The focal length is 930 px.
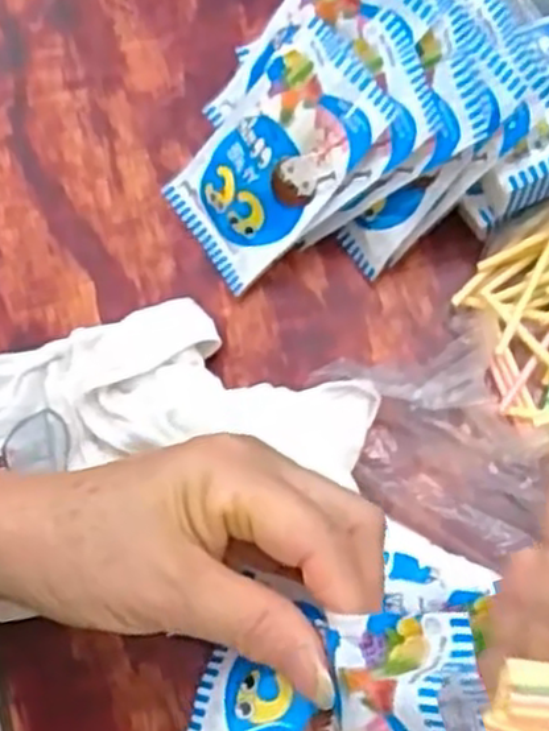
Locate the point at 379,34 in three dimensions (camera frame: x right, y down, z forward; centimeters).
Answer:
(4.4, -13.6, 38.7)

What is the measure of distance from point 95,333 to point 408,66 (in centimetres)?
17.0

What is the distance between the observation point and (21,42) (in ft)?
1.505

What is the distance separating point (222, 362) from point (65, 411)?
2.64 inches

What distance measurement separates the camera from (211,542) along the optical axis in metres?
0.285

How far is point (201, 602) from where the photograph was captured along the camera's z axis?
0.280 m

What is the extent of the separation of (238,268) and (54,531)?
160 mm

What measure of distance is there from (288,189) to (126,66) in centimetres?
11.7

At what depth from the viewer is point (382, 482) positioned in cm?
37.8

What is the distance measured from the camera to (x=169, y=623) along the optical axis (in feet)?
0.922

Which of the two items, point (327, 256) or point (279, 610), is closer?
point (279, 610)

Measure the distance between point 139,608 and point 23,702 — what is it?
4.78 inches

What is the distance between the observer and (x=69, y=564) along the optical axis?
0.933 feet

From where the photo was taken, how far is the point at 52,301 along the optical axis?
420 mm

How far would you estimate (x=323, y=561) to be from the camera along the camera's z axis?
0.274m

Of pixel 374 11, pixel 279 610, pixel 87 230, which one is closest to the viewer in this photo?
pixel 279 610

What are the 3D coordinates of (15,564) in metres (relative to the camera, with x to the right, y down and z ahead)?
(-0.078, 0.061, 0.291)

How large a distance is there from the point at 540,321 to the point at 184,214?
16.5 centimetres

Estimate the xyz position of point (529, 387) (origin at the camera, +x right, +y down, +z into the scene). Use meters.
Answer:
(0.107, 0.009, 0.382)

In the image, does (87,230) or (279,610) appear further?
(87,230)

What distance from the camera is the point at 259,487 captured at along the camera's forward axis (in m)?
0.279

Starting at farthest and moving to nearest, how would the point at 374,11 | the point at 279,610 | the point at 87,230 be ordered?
1. the point at 87,230
2. the point at 374,11
3. the point at 279,610
